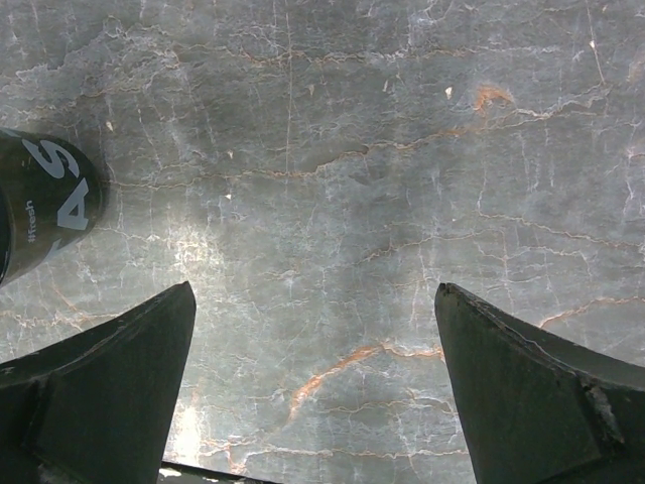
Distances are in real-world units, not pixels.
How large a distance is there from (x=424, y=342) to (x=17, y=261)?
21.5cm

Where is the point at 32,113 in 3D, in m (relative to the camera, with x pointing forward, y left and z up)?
(0.252, 0.170, 0.075)

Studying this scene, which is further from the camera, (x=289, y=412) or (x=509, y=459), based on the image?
(x=289, y=412)

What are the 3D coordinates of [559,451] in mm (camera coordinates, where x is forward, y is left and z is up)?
(74, -40, -36)

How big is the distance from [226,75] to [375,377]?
199 mm

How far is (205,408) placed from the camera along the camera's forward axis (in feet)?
0.950

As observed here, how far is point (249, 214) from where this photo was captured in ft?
0.837

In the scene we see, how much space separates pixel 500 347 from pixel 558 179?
6.87 inches

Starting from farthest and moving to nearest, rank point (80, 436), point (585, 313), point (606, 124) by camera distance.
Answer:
point (585, 313), point (606, 124), point (80, 436)

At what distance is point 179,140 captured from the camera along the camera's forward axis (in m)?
0.248

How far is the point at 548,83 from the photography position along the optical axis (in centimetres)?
22.5

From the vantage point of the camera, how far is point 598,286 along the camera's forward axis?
0.248 meters

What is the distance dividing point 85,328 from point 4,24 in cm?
18.5

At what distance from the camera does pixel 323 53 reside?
0.757ft

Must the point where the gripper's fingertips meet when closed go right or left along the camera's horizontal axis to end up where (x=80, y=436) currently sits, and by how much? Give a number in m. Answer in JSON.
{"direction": "left", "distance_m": 0.041}

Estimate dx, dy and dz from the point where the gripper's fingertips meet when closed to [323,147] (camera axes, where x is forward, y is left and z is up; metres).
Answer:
(0.093, -0.003, 0.070)

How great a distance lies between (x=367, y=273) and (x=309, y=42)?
131 millimetres

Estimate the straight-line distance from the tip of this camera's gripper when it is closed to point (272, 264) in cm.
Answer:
11.5

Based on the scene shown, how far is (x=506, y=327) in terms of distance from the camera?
10.1cm

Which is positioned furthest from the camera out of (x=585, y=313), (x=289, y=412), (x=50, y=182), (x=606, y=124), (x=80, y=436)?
(x=289, y=412)

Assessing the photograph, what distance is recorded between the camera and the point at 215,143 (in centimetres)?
24.7

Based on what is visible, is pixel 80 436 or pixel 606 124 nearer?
pixel 80 436

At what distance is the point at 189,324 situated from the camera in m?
0.144

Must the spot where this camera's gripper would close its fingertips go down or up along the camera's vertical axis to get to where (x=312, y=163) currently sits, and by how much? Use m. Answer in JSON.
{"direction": "up", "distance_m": 0.061}

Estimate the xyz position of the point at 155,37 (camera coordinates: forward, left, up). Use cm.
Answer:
(23.6, 9.1, 11.2)

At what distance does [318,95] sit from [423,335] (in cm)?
15.2

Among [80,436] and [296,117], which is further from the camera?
[296,117]
